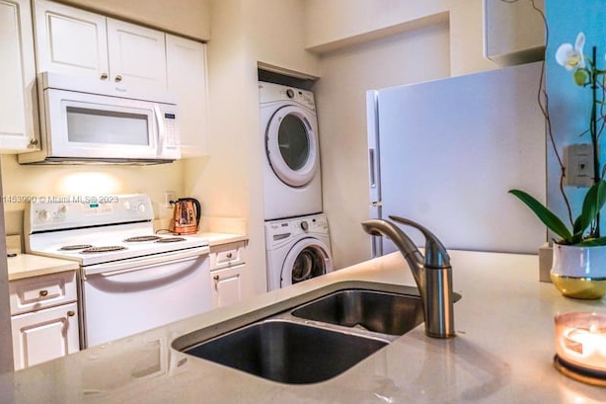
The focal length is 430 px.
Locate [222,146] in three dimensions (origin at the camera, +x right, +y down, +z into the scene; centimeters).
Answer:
(-58, -40, 313)

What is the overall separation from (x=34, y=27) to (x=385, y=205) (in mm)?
2058

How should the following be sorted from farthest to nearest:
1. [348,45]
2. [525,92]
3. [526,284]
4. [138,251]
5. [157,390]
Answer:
[348,45] → [138,251] → [525,92] → [526,284] → [157,390]

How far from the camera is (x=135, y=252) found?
7.35ft

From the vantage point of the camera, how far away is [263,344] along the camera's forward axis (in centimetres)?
106

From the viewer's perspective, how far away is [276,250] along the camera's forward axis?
3101mm

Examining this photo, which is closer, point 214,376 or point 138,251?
point 214,376

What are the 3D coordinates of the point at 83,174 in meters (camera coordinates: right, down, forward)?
(-1.43, -0.18, 2.81)

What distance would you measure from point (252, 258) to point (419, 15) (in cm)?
197

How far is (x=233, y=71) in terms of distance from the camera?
9.85 ft

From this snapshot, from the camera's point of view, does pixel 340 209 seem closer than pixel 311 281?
No

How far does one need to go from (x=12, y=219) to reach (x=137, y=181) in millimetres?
837

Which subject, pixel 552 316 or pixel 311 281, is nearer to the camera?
pixel 552 316

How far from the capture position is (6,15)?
7.08 feet

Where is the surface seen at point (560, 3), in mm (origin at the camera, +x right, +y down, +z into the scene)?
(794, -613, 1326)

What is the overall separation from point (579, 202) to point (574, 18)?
0.57m

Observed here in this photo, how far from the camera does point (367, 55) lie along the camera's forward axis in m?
3.35

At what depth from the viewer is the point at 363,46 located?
3364 mm

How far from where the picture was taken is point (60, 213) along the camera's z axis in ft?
8.55

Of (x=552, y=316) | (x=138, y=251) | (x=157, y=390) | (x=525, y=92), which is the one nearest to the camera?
(x=157, y=390)

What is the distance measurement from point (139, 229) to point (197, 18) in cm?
152

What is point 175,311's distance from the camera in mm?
2429

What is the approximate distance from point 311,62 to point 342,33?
1.29 feet
